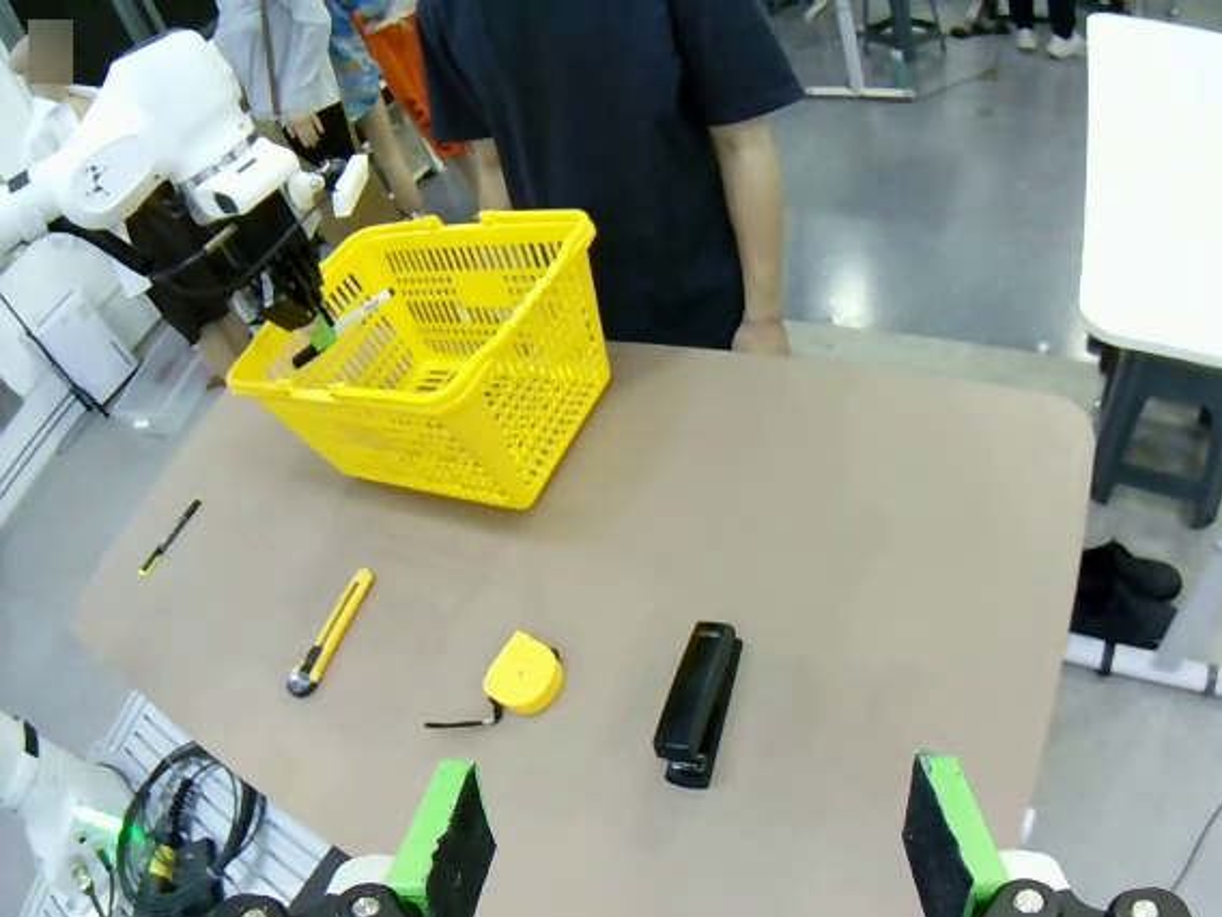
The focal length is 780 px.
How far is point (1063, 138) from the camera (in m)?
2.526
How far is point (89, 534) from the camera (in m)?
2.625
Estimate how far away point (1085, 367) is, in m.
1.880
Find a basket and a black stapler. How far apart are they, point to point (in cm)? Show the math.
Basket: pixel (457, 392), depth ≈ 56.4 cm
Black stapler: pixel (700, 694), depth ≈ 53.4 cm
Difference in the image plane ≈ 28.3 cm
Depth difference = 56.4 − 53.4 = 3.0 cm
Straight-line distance = √(difference in the image plane² + depth difference²) = √(28.3² + 3.0²) = 28.5 cm
